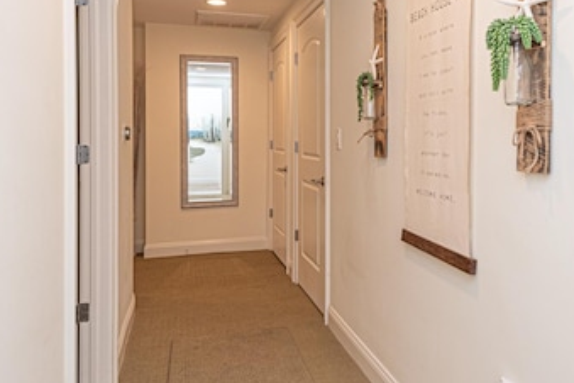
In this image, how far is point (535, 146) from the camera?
4.37ft

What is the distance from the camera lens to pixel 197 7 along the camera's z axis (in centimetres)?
484

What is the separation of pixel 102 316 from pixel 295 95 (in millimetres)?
2351

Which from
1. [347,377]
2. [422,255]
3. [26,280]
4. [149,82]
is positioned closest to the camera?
[26,280]

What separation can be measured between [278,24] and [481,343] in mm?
4151

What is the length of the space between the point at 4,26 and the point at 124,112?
2164 millimetres

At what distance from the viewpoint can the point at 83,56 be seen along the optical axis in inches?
104

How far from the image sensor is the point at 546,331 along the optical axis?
1.37m

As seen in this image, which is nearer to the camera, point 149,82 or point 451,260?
point 451,260

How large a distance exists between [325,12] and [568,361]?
269 centimetres

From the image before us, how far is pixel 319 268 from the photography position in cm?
387

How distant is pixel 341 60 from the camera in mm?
3210

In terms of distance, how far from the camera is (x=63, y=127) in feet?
5.81

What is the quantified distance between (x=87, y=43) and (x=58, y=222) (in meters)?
1.20

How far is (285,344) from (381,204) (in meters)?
1.19

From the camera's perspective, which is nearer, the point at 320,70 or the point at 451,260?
the point at 451,260

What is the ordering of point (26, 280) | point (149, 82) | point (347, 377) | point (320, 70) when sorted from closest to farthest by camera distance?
point (26, 280) < point (347, 377) < point (320, 70) < point (149, 82)

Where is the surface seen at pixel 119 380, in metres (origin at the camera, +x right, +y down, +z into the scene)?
(-0.79, 0.92, 2.96)

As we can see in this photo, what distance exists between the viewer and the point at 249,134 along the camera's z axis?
5.90 m

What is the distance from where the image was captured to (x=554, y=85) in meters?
1.28

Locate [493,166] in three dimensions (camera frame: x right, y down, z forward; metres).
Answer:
(0.63, -0.07, 1.59)

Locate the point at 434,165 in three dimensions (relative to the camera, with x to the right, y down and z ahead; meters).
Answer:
(0.54, -0.10, 1.95)

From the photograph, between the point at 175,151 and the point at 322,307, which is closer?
the point at 322,307
